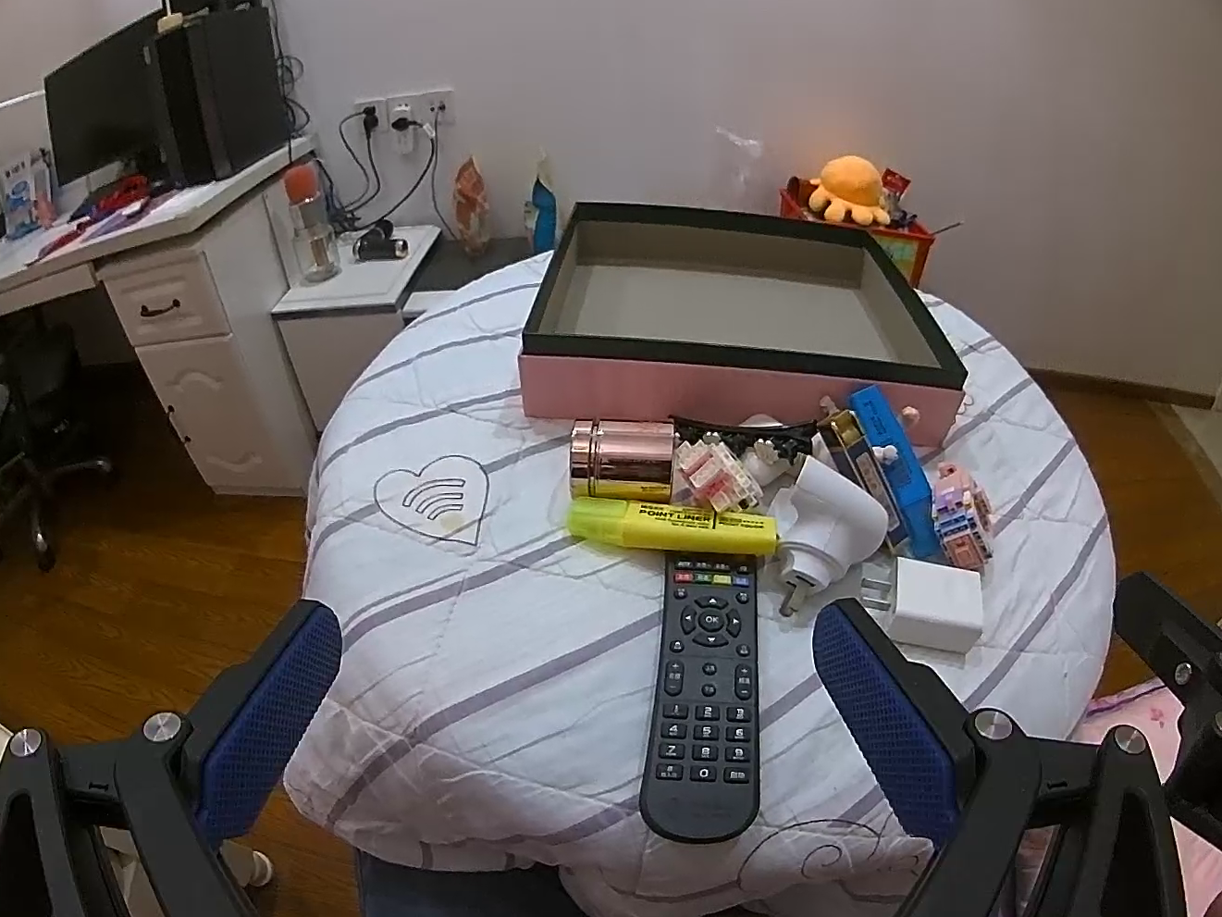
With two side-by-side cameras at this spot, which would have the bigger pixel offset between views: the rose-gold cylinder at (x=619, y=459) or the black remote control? the black remote control
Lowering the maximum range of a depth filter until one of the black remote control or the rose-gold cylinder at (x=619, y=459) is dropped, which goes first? the rose-gold cylinder
